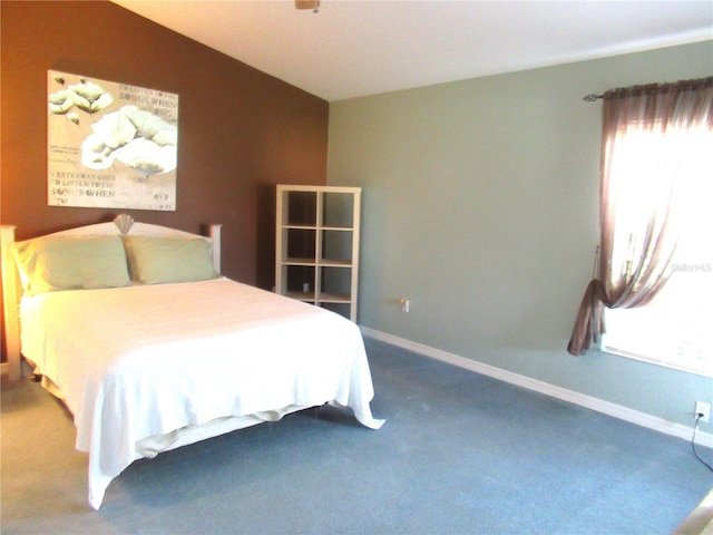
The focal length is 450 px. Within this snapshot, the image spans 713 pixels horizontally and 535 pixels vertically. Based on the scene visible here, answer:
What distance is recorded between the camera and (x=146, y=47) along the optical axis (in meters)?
3.40

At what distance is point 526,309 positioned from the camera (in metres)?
3.22

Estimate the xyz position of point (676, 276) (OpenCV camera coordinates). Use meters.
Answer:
(1.80, 0.05, 2.54)

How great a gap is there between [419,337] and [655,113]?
7.66 feet

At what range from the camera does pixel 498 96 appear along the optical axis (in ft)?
10.8

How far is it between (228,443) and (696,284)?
265cm

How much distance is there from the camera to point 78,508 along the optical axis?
177cm

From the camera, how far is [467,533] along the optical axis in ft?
5.70

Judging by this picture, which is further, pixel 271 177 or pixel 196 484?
pixel 271 177

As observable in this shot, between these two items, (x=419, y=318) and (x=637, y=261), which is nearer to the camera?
(x=637, y=261)

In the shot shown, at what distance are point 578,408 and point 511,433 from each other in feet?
2.19

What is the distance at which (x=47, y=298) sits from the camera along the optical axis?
8.71 ft

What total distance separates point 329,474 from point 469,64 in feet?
9.16

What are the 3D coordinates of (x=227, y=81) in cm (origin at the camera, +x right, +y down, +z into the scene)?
(-111, -160, 389)

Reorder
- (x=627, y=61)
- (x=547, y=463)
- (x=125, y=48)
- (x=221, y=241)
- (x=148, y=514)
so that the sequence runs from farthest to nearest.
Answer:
(x=221, y=241) → (x=125, y=48) → (x=627, y=61) → (x=547, y=463) → (x=148, y=514)

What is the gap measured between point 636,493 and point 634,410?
813 millimetres

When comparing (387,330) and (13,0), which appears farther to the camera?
(387,330)

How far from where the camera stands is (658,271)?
254 cm

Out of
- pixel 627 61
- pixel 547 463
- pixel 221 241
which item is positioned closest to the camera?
pixel 547 463

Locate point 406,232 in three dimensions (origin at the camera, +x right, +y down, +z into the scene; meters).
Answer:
(0.44, -0.31, 3.99)

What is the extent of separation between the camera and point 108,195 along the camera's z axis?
333cm

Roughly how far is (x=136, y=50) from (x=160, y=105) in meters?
0.40

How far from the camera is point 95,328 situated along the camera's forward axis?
6.95 ft
